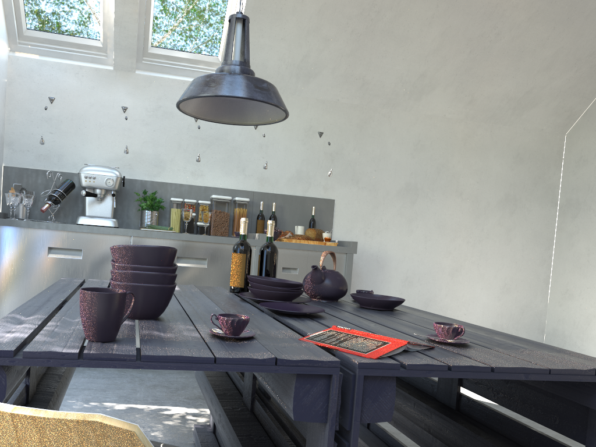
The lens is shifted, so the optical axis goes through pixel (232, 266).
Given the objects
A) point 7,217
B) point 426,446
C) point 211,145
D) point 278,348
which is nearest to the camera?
point 278,348

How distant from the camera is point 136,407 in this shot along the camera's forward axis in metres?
3.01

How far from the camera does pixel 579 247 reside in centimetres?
488

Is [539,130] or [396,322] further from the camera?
[539,130]

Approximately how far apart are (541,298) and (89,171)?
455 centimetres

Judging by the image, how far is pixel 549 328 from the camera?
5185mm

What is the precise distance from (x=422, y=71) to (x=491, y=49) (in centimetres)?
58

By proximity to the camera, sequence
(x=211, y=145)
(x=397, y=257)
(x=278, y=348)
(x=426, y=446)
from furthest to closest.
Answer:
(x=397, y=257) → (x=211, y=145) → (x=426, y=446) → (x=278, y=348)

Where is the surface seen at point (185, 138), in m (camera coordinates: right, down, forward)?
(-0.41, -1.11, 4.38)

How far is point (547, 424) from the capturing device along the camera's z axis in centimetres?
154

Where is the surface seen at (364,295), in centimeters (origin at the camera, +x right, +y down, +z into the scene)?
(58, 13, 228)

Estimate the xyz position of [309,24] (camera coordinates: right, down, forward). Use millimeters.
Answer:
(616, -1934, 4055)

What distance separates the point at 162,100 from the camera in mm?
4323

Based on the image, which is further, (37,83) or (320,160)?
(320,160)

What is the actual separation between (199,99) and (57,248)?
2156 mm

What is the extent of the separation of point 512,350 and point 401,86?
3694 millimetres

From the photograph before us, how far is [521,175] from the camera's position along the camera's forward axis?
5053 millimetres

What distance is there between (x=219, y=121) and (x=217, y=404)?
3.78 ft

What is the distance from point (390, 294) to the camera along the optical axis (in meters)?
4.86

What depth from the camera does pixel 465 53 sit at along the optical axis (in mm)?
4355

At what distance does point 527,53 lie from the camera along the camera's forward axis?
4.39 metres

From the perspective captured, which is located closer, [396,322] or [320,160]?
[396,322]

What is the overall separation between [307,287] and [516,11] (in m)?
3.42
